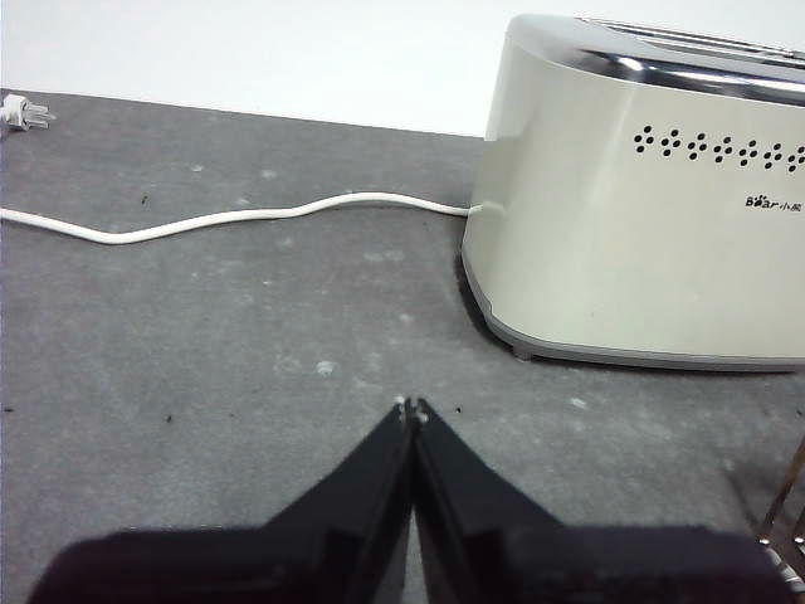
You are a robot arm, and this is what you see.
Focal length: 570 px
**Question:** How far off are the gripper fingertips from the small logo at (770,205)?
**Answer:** Approximately 25.5 cm

